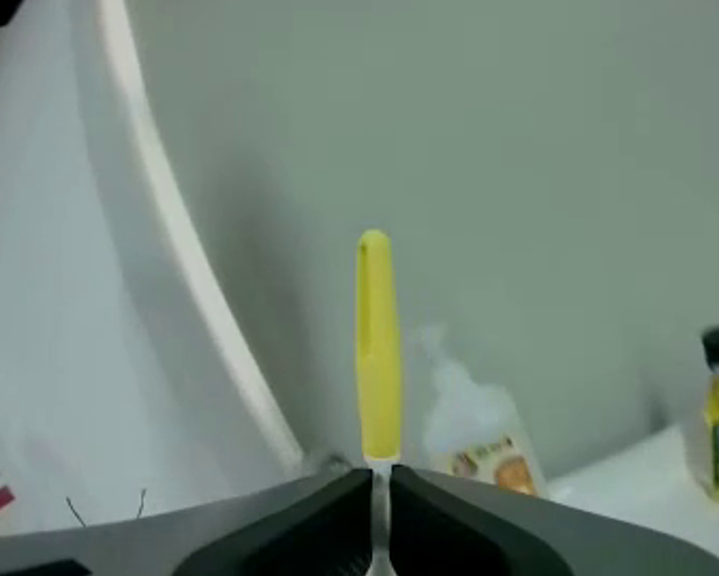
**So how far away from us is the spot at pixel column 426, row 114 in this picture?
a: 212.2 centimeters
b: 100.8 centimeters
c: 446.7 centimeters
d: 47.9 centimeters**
d

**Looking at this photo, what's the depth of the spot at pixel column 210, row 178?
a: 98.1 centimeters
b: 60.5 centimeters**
b

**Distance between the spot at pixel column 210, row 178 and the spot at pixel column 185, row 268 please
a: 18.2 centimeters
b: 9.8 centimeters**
a

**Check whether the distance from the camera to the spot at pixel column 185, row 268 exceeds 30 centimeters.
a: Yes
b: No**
a

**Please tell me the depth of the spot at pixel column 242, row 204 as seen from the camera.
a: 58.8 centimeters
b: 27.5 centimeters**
a

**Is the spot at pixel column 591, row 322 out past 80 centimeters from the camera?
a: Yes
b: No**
b

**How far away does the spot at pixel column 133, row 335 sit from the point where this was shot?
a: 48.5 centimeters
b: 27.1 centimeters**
a

